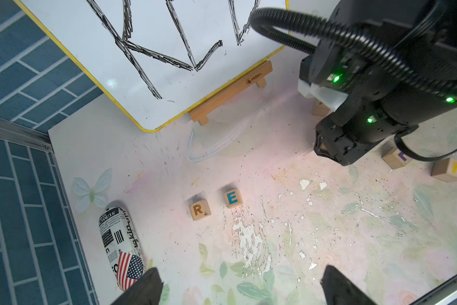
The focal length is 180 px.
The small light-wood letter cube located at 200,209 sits 260 millimetres from the gripper's fingertips.
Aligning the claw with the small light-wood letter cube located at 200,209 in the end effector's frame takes 79 millimetres left and 132 millimetres down.
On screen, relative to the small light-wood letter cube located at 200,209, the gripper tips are lower.
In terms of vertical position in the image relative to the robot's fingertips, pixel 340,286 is further down.
